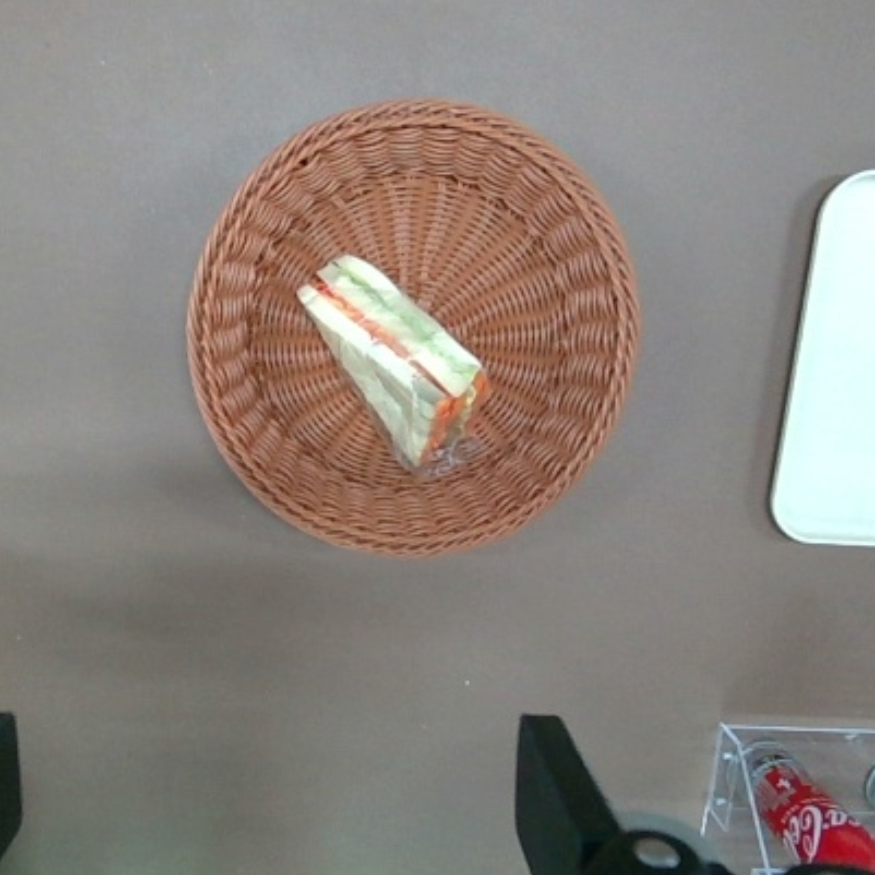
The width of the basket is 292 millimetres.
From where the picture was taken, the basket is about 551 millimetres away.
